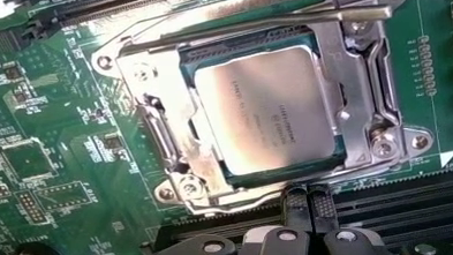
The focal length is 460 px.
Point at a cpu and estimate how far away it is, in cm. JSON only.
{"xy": [264, 104], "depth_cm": 14.5}
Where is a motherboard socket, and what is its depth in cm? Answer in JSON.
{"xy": [367, 74], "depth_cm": 14.3}
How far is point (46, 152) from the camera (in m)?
0.166
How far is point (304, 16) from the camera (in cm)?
13.5
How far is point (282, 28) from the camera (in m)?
0.139
